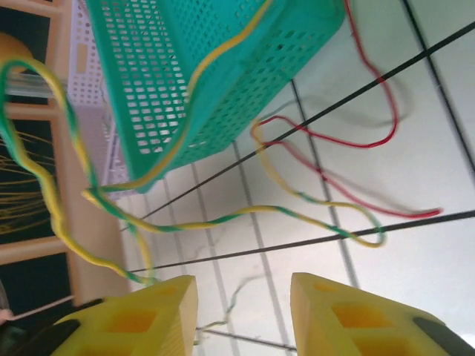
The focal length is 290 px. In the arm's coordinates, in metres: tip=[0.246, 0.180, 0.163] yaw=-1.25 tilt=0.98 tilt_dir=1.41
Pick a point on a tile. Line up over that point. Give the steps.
Tile: at (423, 268)
Going straight down, the gripper lands at: (434, 221)
Offset right in the picture ≈ -0.005 m
Offset up in the picture ≈ -0.032 m
Picture right, in the arm's axes = (cos(yaw), sin(yaw)) = (cos(-1.25), sin(-1.25)) = (0.315, -0.949)
Picture up, in the arm's axes = (-sin(yaw), cos(yaw)) = (0.949, 0.315)
Move = offset right * picture right + offset up * picture up = -0.005 * (0.315, -0.949) + (-0.032) * (0.949, 0.315) = (-0.032, -0.005) m
Target = tip + move = (0.246, 0.180) + (-0.032, -0.005) = (0.214, 0.175) m
Distance to move = sqrt((-0.032)^2 + (-0.005)^2) = 0.032 m
Lined up to begin with (within 0.02 m)? 0.032 >= 0.02, so no
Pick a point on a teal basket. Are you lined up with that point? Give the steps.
Teal basket: at (152, 42)
Going straight down, the gripper lands at: (434, 221)
Offset right in the picture ≈ -0.315 m
Offset up in the picture ≈ 0.203 m
Picture right, in the arm's axes = (cos(yaw), sin(yaw)) = (cos(-1.25), sin(-1.25)) = (0.315, -0.949)
Picture up, in the arm's axes = (-sin(yaw), cos(yaw)) = (0.949, 0.315)
Move = offset right * picture right + offset up * picture up = -0.315 * (0.315, -0.949) + 0.203 * (0.949, 0.315) = (0.093, 0.363) m
Target = tip + move = (0.246, 0.180) + (0.093, 0.363) = (0.339, 0.543) m
Distance to move = sqrt(0.093^2 + 0.363^2) = 0.375 m
Lined up (within 0.02 m)? 0.375 >= 0.02, so no
